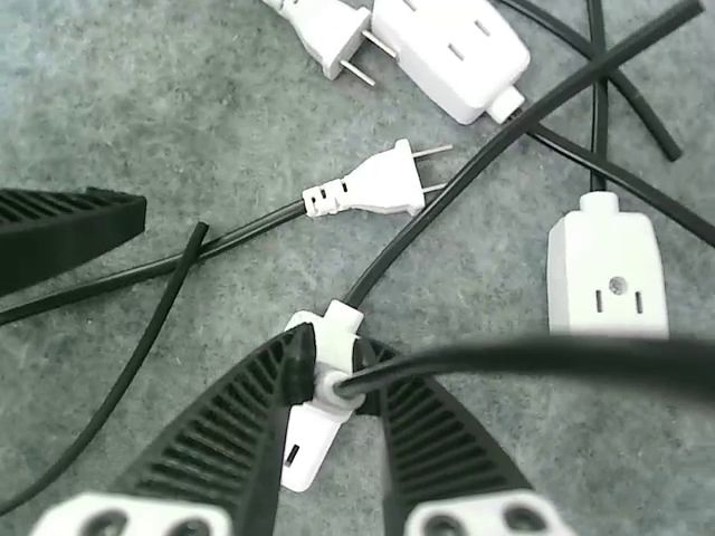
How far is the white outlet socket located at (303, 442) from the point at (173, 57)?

It's about 0.138 meters.

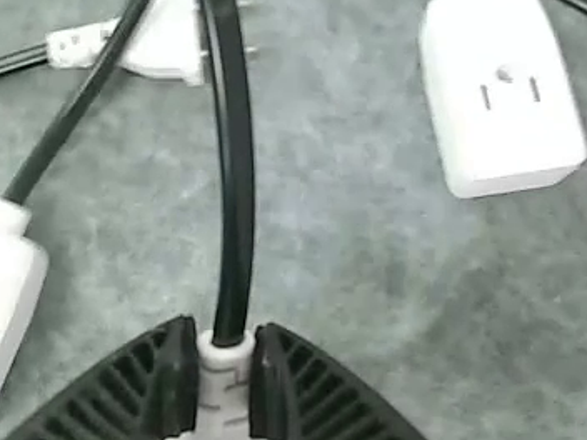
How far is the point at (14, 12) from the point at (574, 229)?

It's about 0.159 meters.

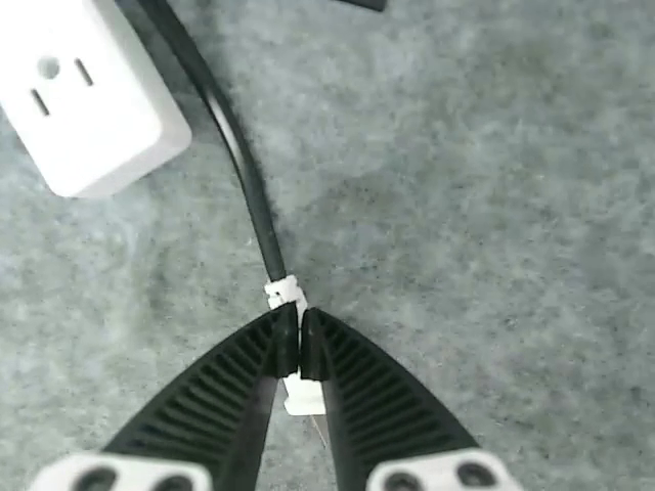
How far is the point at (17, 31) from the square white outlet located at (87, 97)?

It's about 0.021 meters.

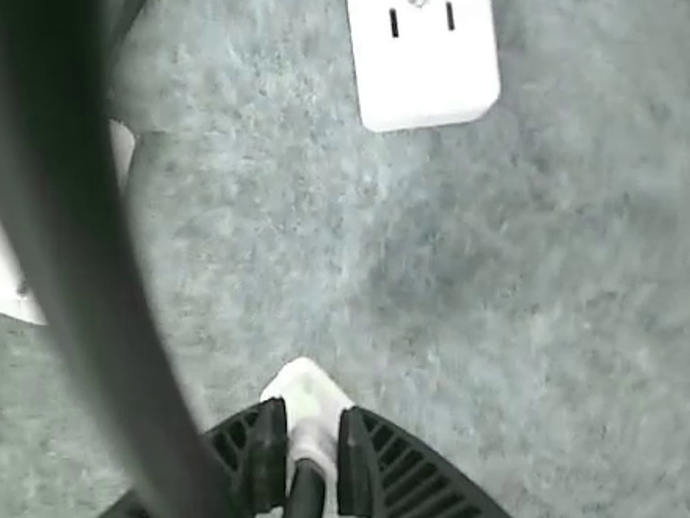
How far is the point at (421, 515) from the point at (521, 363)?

It's about 0.100 meters.

